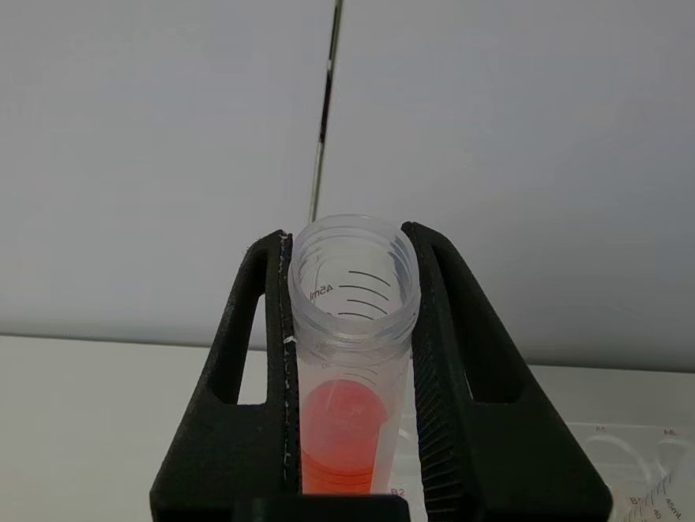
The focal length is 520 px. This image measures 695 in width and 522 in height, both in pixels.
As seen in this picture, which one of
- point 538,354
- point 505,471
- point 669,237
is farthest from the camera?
point 538,354

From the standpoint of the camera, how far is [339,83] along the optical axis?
26.0cm

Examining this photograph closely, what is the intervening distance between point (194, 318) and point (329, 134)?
0.534ft

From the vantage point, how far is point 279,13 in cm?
23.7

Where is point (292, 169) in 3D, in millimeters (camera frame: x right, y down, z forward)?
(-31, -51, 289)

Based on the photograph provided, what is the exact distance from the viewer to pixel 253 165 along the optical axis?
0.284m

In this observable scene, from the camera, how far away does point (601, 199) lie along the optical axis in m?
0.321

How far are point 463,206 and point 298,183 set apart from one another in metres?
0.099

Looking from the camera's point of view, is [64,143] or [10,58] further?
[64,143]

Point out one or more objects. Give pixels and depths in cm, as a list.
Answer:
- test tube [350,348]: 10.6 cm

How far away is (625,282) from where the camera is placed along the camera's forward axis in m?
0.365

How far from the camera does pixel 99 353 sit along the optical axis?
1.104ft

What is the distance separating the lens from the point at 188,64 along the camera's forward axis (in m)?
0.247

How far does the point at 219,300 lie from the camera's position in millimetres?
344

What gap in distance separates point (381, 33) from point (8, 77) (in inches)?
7.26

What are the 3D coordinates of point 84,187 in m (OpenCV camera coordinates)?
(-0.151, -0.042, 0.283)

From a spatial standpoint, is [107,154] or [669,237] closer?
[107,154]

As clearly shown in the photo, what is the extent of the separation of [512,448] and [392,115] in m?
0.224
